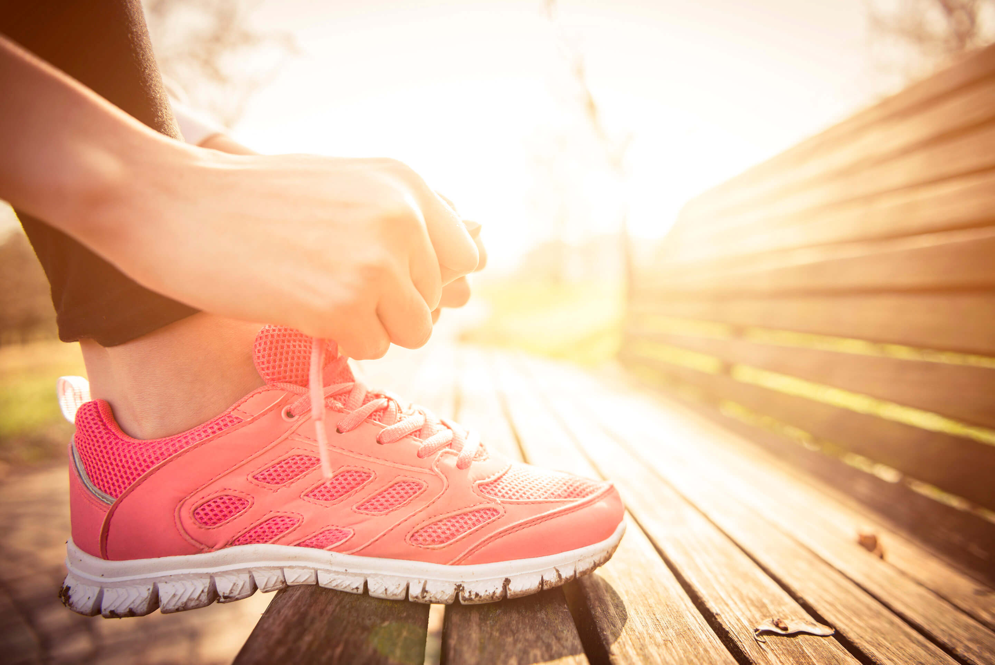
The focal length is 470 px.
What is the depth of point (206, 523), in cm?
22.1
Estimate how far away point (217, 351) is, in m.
0.234
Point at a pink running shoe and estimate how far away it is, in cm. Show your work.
Location: (319, 502)
Edge pixels: (72, 494), (621, 510)
Size in pixels = √((621 − 72)² + (510 − 494)²) = 549 px
Actual size ≈ 26.4 cm
Depth = focal length × actual size / size in pixels = 470 × 26.4 / 549 = 22.6 cm
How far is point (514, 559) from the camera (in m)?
0.227
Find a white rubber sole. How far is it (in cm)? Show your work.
Location: (305, 568)
Edge pixels: (63, 585), (612, 552)
Size in pixels = √((612 − 63)² + (585 − 552)²) = 550 px
Actual size ≈ 25.6 cm
Depth = focal length × actual size / size in pixels = 470 × 25.6 / 550 = 21.9 cm
